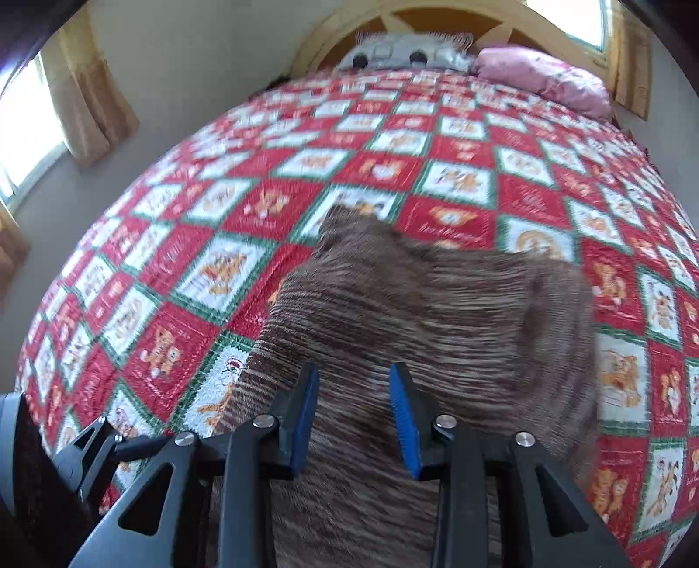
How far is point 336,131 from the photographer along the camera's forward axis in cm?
40.0

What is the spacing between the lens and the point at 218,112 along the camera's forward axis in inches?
51.70

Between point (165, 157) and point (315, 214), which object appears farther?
point (165, 157)

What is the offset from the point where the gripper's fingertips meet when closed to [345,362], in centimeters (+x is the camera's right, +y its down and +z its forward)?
(-0.4, -0.2, 1.7)

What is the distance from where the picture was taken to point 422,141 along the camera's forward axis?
1.116 ft

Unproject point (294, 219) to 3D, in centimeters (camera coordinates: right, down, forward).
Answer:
(-5.9, -8.4, 26.3)

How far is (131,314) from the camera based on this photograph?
0.756ft

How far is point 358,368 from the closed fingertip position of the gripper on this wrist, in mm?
16

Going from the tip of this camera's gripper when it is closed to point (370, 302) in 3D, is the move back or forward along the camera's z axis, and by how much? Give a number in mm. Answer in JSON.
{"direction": "forward", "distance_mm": 30}

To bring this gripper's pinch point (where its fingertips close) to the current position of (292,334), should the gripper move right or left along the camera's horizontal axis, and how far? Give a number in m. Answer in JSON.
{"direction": "left", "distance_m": 0.036}

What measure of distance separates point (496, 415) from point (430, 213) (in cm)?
19.1

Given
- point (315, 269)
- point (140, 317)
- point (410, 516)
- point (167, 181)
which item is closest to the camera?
point (410, 516)

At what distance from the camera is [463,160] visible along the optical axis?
29.7cm

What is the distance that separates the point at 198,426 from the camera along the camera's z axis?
0.522 feet

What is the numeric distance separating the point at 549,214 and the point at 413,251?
0.622 feet

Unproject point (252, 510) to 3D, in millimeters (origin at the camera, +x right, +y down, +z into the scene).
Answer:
(-22, 47, 43)

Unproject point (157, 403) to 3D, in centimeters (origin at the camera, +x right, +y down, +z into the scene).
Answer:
(-16.5, 8.8, 17.1)

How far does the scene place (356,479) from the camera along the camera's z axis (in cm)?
11.3

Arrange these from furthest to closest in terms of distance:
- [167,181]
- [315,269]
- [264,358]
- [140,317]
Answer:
1. [167,181]
2. [140,317]
3. [315,269]
4. [264,358]

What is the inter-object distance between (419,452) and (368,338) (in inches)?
3.43

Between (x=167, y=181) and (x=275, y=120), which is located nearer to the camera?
(x=167, y=181)

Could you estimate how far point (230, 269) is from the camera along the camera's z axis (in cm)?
23.8

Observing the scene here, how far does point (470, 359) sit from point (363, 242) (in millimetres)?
105

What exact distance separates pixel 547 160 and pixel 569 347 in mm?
350

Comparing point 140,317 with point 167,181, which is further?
point 167,181

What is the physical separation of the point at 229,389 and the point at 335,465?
100 mm

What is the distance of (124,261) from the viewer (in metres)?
0.298
